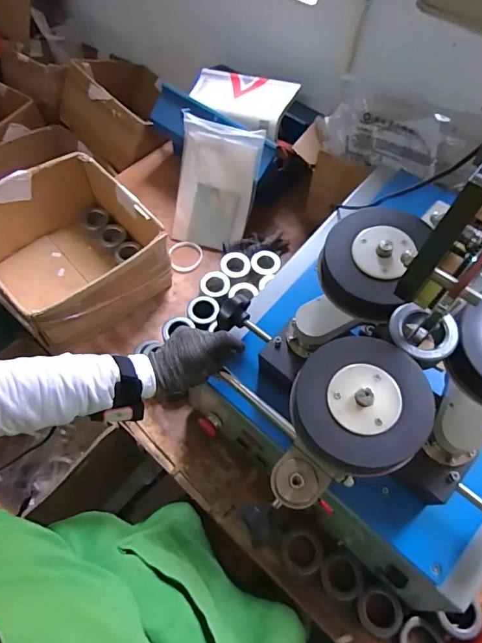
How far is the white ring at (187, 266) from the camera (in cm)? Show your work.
Edges: (169, 256), (203, 256)
Actual size ≈ 8.6 cm
Size in pixels = 203 − 169 = 34 px
Focal length ≈ 430 px
Distance from the camera = focal length × actual size ÷ size in pixels = 430 × 8.6 ÷ 34 = 108.8 cm
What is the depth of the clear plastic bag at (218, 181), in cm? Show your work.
Edges: (227, 125), (199, 246)
Actual size ≈ 29.5 cm
Size in pixels = √((227 − 199)² + (246 − 125)²) = 124 px
Distance from the camera = focal length × actual size ÷ size in pixels = 430 × 29.5 ÷ 124 = 102.3 cm
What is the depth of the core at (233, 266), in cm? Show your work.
Edges: (219, 265), (250, 265)
Actual size ≈ 7.5 cm
Size in pixels = 250 − 219 = 31 px
Distance from the camera = focal length × actual size ÷ size in pixels = 430 × 7.5 ÷ 31 = 104.0 cm
